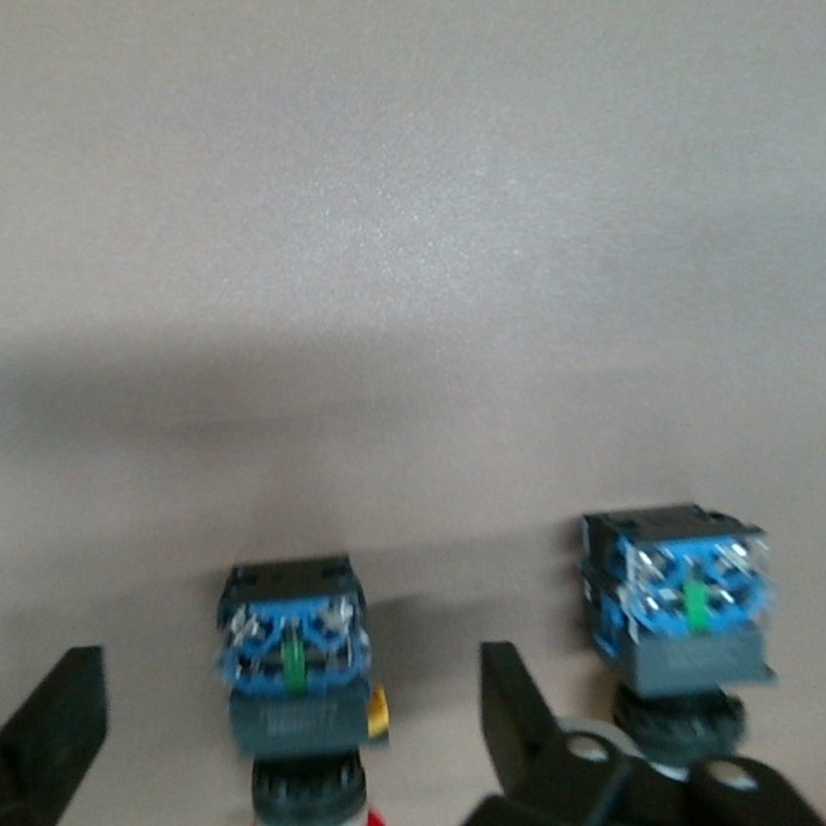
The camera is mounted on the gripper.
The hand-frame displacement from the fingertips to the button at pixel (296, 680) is 0.1 inches right, 0.1 inches down and 0.3 inches back.
